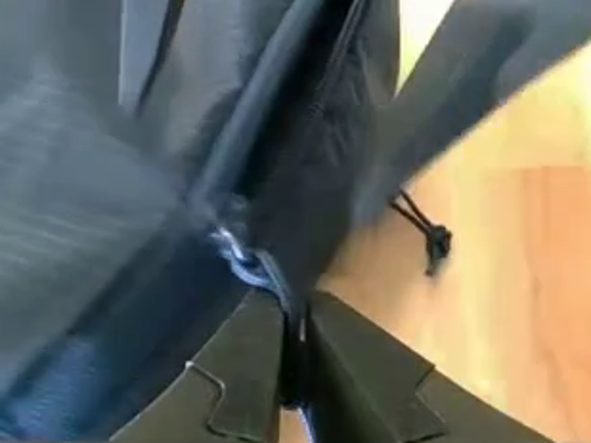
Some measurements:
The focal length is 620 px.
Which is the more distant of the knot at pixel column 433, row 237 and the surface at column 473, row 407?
The knot at pixel column 433, row 237

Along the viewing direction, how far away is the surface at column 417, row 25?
30.9 cm

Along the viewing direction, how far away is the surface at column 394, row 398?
6.8 cm

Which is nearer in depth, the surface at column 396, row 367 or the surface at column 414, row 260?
The surface at column 396, row 367

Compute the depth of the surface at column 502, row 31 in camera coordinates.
11.8 cm

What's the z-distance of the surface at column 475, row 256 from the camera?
22.8 cm

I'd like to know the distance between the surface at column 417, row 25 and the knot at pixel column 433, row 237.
12.7 cm

